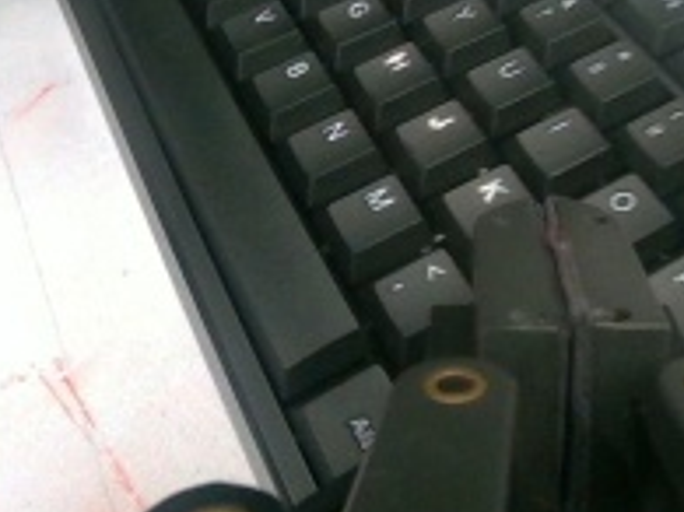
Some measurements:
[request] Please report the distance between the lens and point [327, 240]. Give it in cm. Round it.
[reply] about 14 centimetres
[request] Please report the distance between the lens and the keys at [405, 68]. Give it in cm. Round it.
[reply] about 16 centimetres
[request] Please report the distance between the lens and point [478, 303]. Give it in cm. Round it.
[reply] about 8 centimetres
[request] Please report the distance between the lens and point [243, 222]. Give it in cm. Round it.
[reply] about 15 centimetres
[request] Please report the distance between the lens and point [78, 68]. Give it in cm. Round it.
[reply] about 20 centimetres
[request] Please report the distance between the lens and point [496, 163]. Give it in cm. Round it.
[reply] about 14 centimetres
